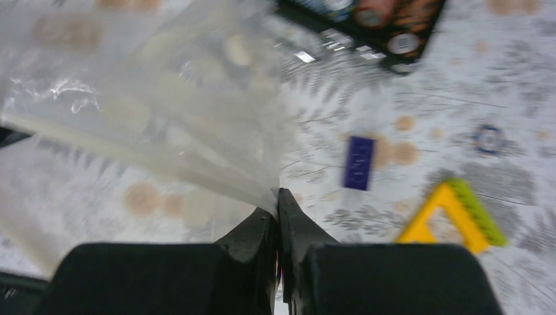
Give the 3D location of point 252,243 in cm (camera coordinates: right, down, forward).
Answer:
(-0.8, 2.3, 8.0)

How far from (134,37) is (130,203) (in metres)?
0.203

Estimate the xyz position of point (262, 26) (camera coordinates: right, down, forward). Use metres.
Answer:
(-0.023, -0.167, 0.352)

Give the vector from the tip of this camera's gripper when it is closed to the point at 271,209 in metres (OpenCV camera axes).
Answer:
(-0.003, 0.001, -0.035)

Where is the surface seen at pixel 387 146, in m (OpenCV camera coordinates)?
(0.136, -0.018, 0.360)

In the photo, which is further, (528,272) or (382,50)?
(528,272)

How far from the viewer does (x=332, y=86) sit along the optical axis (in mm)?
357

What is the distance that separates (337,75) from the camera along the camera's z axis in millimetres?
358

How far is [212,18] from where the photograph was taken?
0.347 meters

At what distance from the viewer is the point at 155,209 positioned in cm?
34.0

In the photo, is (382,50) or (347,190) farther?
(347,190)

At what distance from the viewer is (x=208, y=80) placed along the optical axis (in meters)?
0.347

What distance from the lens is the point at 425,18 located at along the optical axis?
1.066ft

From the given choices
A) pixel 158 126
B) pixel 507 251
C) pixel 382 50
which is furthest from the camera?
pixel 507 251

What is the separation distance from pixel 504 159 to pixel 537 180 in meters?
0.054

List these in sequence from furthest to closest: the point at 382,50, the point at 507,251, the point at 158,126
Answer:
the point at 507,251
the point at 158,126
the point at 382,50

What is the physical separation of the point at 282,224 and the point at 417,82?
13.37 inches

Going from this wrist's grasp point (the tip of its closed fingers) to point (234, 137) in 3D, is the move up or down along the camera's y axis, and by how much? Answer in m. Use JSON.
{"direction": "up", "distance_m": 0.047}

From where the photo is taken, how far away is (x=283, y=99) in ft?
1.158

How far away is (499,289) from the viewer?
364mm

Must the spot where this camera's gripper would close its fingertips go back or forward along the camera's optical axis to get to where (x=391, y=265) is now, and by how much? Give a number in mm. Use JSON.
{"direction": "back", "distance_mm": 117}

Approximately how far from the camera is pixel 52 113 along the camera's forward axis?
0.335 meters

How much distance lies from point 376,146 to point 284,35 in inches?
7.17

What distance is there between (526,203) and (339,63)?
30.6 cm

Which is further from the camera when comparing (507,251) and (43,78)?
(507,251)

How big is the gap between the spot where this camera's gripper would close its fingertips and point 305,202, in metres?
0.208

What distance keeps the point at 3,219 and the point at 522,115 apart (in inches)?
25.96
